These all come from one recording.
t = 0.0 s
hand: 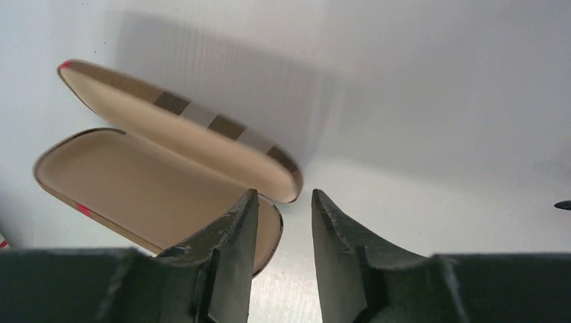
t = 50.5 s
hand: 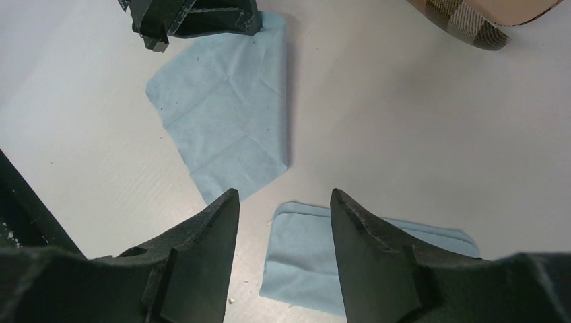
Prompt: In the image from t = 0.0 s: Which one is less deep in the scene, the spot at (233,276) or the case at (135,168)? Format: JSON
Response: {"estimate": "spot at (233,276)"}

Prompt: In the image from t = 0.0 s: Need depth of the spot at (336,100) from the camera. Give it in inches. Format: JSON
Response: {"estimate_in": 7}

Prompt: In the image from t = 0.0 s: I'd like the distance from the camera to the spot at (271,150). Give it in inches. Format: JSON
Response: {"estimate_in": 6}

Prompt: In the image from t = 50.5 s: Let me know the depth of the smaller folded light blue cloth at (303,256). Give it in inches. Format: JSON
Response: {"estimate_in": 8}

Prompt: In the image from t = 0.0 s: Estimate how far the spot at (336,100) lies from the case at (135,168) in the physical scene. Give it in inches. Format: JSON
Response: {"estimate_in": 5}

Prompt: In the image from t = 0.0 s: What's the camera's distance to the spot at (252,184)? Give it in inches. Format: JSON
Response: {"estimate_in": 7}

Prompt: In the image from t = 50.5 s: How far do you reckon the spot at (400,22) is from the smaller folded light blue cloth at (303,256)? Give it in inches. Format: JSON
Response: {"estimate_in": 7}

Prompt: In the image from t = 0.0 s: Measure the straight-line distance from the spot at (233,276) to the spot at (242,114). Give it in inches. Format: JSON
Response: {"estimate_in": 5}

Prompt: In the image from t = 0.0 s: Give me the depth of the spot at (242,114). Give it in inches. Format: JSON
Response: {"estimate_in": 8}

